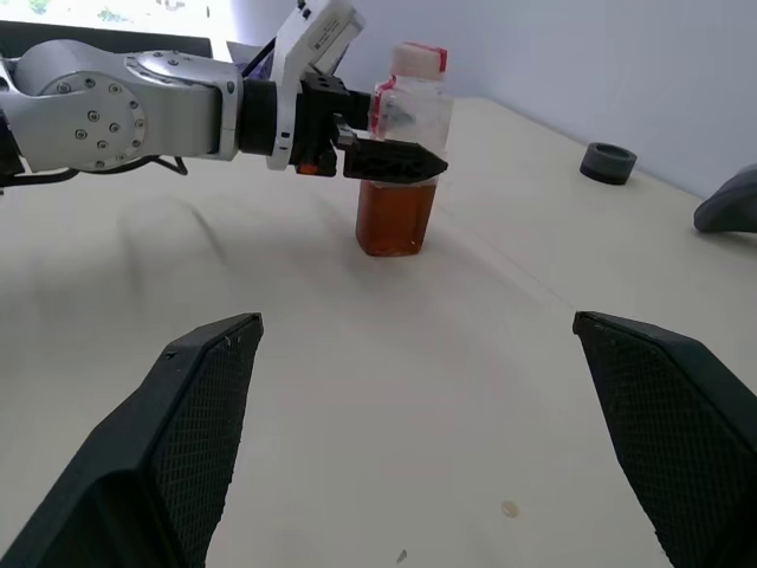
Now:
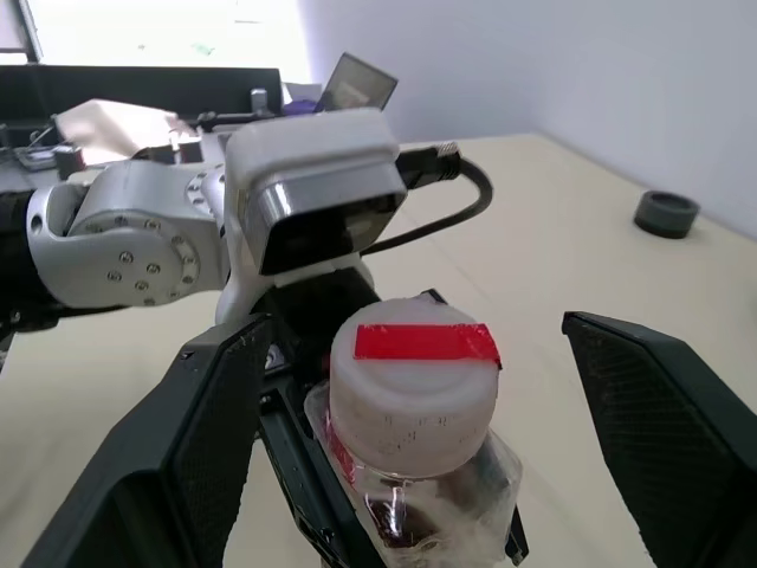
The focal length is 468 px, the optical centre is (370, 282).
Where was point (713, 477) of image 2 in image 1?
on the gripper
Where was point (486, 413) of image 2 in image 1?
moved
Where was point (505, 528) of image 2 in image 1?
moved
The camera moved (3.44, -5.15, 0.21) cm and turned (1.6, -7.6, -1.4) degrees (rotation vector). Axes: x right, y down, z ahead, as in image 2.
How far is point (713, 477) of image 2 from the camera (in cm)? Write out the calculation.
In image 1: it moves with the camera, so can't triangulate
Depth ≈ 6.0 cm
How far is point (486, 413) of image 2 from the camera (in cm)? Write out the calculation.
In image 1: it moved, so can't triangulate
Depth ≈ 9.7 cm
